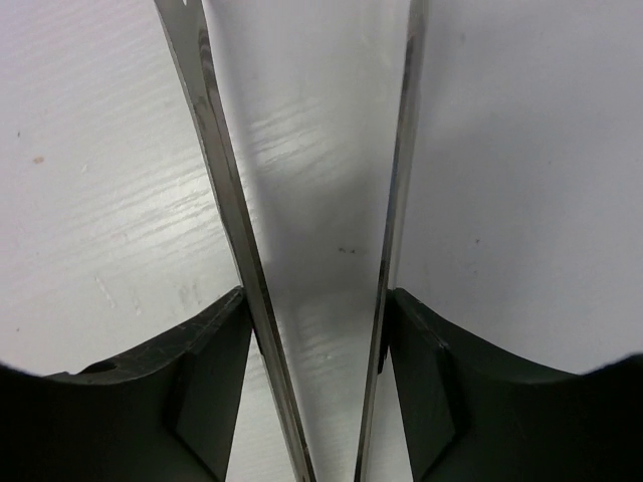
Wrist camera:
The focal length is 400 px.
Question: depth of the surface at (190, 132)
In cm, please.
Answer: 14.0 centimeters

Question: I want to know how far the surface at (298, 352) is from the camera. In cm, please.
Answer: 15.9 centimeters

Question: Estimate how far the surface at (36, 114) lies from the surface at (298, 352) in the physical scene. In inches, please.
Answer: 5.2 inches

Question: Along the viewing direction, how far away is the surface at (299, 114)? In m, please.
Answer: 0.137 meters

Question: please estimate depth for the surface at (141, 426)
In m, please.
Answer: 0.062 meters

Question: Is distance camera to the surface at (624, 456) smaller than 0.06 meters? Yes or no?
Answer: yes

